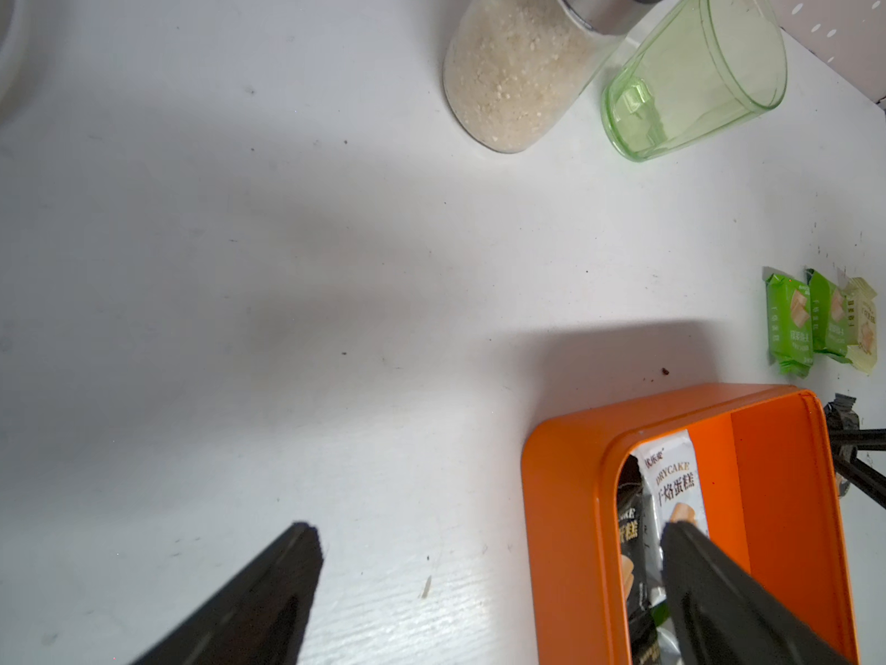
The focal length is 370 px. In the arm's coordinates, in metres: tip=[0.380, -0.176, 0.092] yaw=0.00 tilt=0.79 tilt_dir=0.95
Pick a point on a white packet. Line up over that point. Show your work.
White packet: pixel (671, 484)
Going straight down, the gripper lands at: (404, 475)
Gap right in the picture ≈ 0.128 m
Gap up in the picture ≈ -0.011 m
Picture right, in the arm's axes = (cos(yaw), sin(yaw)) = (cos(0.00), sin(0.00)) = (1.000, 0.000)
Picture up, in the arm's axes = (-sin(yaw), cos(yaw)) = (0.000, 1.000)
Move = gap right · picture right + gap up · picture up = 0.128 · (1.000, 0.000) + (-0.011) · (0.000, 1.000) = (0.128, -0.011) m
Goal = tip + move = (0.380, -0.176) + (0.128, -0.011) = (0.508, -0.187) m
Distance to move = √(0.128² + (-0.011)²) = 0.128 m
Lined up already (within 0.02 m)? 0.128 ≥ 0.02, so no
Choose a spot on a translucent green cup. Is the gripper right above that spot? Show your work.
Translucent green cup: pixel (697, 80)
Going straight down, the gripper lands at: (404, 475)
Gap right in the picture ≈ 0.124 m
Gap up in the picture ≈ 0.178 m
Picture right, in the arm's axes = (cos(yaw), sin(yaw)) = (cos(0.00), sin(0.00)) = (1.000, 0.000)
Picture up, in the arm's axes = (-sin(yaw), cos(yaw)) = (0.000, 1.000)
Move = gap right · picture right + gap up · picture up = 0.124 · (1.000, 0.000) + 0.178 · (0.000, 1.000) = (0.124, 0.178) m
Goal = tip + move = (0.380, -0.176) + (0.124, 0.178) = (0.504, 0.002) m
Distance to move = √(0.124² + 0.178²) = 0.217 m
Lined up (within 0.02 m)? 0.217 ≥ 0.02, so no
